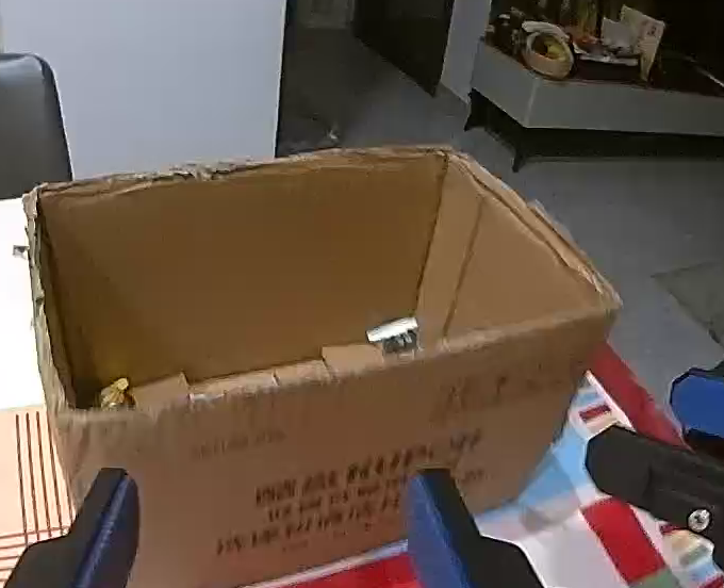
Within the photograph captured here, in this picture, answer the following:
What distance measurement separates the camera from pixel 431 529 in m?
0.106

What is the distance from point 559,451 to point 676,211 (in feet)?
7.654

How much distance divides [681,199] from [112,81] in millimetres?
2234

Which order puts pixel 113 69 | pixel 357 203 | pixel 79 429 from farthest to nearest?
pixel 113 69, pixel 357 203, pixel 79 429

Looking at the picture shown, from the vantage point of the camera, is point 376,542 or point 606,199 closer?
point 376,542

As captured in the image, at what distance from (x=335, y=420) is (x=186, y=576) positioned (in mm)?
109

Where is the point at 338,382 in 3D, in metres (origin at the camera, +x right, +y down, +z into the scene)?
(-0.008, 0.029, 0.212)

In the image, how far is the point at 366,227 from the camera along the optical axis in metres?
0.371

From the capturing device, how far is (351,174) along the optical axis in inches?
13.54

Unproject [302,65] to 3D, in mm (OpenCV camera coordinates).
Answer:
(-259, -1082, 2963)

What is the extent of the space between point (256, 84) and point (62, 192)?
1180mm

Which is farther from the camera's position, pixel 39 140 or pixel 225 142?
pixel 225 142

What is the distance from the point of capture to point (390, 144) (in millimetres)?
2402

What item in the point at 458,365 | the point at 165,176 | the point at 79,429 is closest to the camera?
the point at 79,429

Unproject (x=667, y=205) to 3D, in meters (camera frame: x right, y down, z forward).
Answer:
(1.230, -0.357, 2.411)

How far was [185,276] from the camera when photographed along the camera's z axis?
0.337 meters

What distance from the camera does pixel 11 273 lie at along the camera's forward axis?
0.448 m

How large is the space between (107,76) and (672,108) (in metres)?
2.273

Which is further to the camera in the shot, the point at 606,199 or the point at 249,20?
the point at 606,199

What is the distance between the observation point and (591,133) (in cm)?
253.1

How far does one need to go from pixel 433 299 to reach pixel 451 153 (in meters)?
0.095

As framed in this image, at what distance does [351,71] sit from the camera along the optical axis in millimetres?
2966

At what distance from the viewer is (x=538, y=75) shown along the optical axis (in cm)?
215.4
